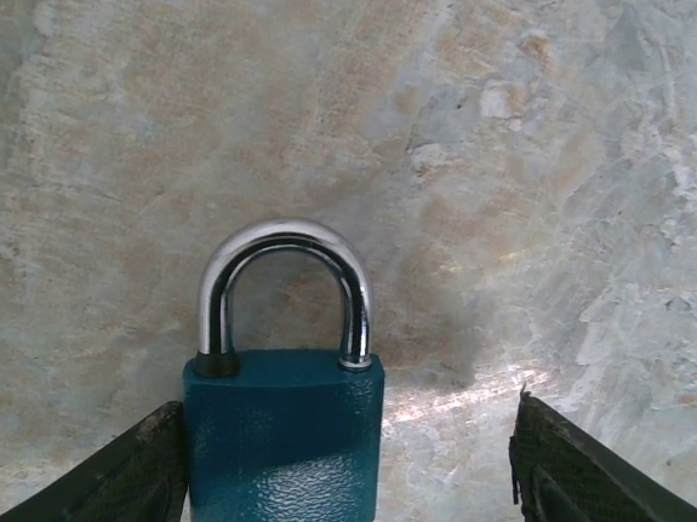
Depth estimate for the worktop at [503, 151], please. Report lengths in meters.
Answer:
About 0.094 m.
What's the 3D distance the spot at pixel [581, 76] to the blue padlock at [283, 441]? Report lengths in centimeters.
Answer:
About 8.9 cm.
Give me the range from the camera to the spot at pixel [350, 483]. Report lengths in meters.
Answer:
About 0.087 m.
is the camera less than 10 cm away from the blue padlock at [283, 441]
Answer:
Yes.
